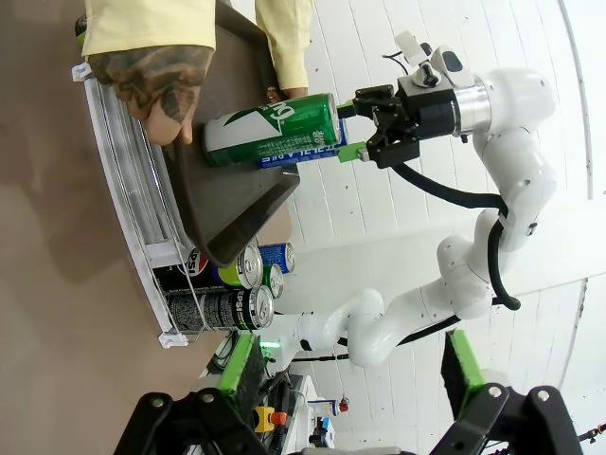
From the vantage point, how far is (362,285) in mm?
2003

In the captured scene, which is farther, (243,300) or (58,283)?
(243,300)

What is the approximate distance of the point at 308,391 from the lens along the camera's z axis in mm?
1192

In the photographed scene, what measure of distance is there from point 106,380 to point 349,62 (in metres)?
1.79

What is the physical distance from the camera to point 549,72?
1428 millimetres

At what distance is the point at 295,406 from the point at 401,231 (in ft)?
3.84

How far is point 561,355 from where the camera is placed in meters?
1.88

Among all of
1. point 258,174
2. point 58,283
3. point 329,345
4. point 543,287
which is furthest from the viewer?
point 543,287

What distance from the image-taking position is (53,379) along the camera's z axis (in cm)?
24.6

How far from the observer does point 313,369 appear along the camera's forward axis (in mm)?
2274

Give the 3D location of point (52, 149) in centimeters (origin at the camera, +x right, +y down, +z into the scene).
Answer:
(-26.1, -8.4, 28.6)

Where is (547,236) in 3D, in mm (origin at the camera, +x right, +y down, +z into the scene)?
(1449, 41, 1654)

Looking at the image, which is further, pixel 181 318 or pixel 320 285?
pixel 320 285

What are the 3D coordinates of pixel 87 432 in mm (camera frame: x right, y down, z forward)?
(-225, 214, 265)

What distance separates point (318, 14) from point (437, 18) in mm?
653

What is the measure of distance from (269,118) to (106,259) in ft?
0.80

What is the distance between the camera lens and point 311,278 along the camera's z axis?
6.798 ft

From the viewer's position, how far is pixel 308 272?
2.07 m

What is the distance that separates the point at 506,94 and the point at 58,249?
0.56 meters

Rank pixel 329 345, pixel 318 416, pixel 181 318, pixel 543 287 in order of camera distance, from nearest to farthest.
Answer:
1. pixel 181 318
2. pixel 329 345
3. pixel 318 416
4. pixel 543 287

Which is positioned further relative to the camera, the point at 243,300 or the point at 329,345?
the point at 329,345

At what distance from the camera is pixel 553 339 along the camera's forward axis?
1860 mm

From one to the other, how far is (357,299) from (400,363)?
1.41 meters
